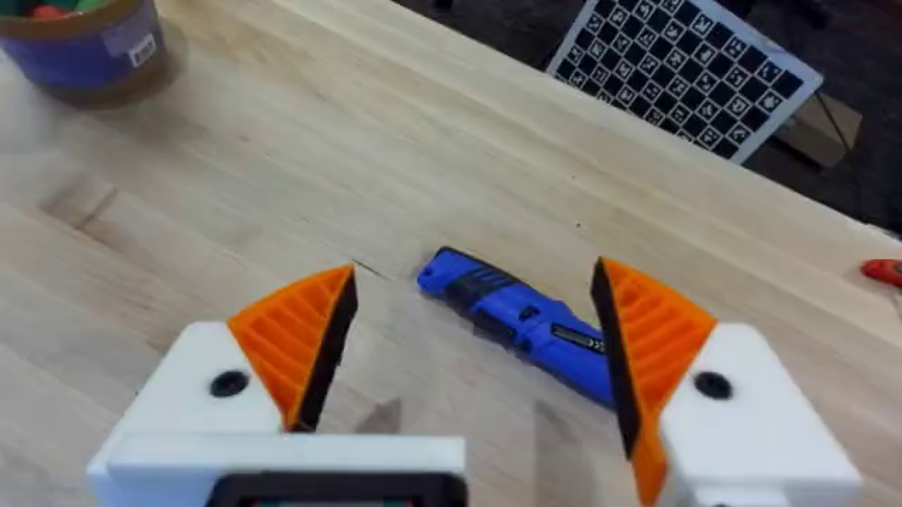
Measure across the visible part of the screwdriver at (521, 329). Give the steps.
Real size ≈ 5.2 cm
Opposite edges: (509, 350), (543, 294)
Size in the image = √((543 - 509)² + (350 - 294)²) = 66 px
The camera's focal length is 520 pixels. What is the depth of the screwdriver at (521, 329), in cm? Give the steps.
Distance = focal length × real size / size in the image = 520 × 5.2 / 66 = 41.0 cm
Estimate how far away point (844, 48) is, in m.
2.335
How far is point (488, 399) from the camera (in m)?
0.396
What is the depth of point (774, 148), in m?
1.939
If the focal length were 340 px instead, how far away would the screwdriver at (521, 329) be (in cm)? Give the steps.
Distance = focal length × real size / size in the image = 340 × 5.2 / 66 = 26.8 cm
